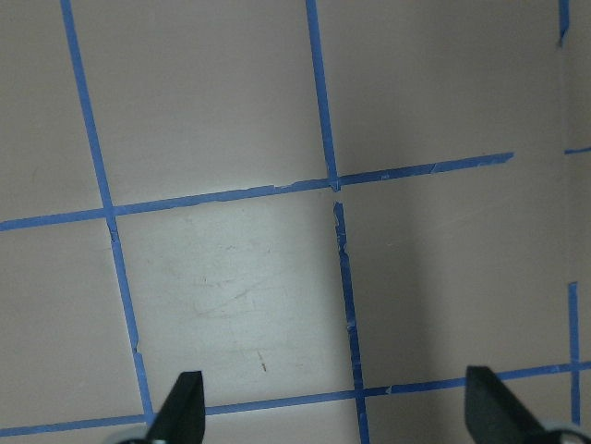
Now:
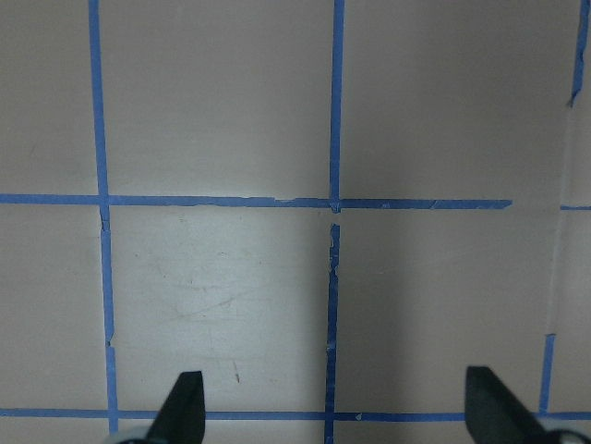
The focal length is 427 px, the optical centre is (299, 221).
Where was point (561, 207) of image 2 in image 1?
[565, 152]
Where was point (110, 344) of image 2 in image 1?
[136, 350]
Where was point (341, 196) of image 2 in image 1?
[339, 174]
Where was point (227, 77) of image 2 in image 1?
[209, 72]
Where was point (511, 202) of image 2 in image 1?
[512, 154]
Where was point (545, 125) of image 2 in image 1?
[536, 70]
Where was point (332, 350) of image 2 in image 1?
[353, 327]
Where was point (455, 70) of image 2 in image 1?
[436, 29]
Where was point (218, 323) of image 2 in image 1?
[237, 316]
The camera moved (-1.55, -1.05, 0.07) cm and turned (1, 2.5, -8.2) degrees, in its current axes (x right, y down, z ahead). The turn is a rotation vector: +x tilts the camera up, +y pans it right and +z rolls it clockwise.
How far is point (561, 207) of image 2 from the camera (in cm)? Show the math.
In image 1: (565, 152)
Lens distortion: small
Without the rotation = (565, 152) rotated by (-1, -2.5, 8.2) degrees = (546, 198)
Disparity in x = 546 - 561 = -15 px
Pixels from centre = 546 - 299 = 247 px
Depth = (focal length * move right - pixels from centre * move ahead) / disparity = (427 * (-1.55) - 247 * 0.07) / (-15) = (-661.85 - 17.29) / (-15) = -679.14 / (-15) = 45.3 cm
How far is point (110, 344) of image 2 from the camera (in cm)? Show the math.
In image 1: (136, 350)
Lens distortion: small
Without the rotation = (136, 350) rotated by (-1, -2.5, 8.2) degrees = (96, 334)
Disparity in x = 96 - 110 = -14 px
Pixels from centre = 96 - 299 = -203 px
Depth = (focal length * move right - pixels from centre * move ahead) / disparity = (427 * (-1.55) - (-203) * 0.07) / (-14) = (-661.85 - (-14.21)) / (-14) = -647.64 / (-14) = 46.3 cm
